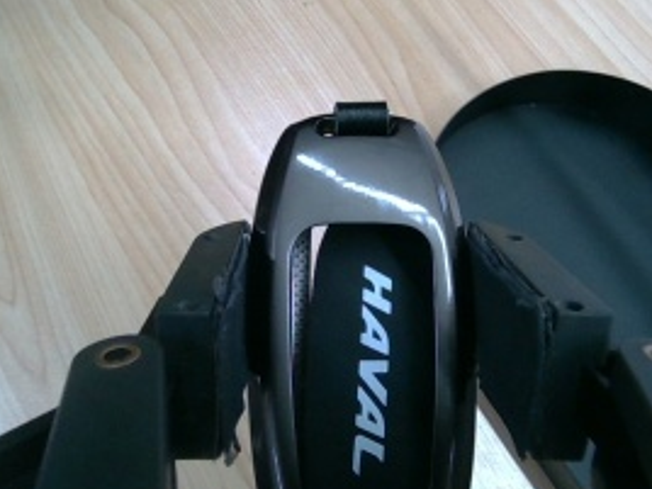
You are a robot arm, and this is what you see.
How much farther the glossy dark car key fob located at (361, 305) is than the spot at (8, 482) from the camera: three centimetres.
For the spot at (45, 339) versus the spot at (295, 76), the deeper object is the spot at (295, 76).
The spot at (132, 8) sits twenty-nine centimetres from the camera.
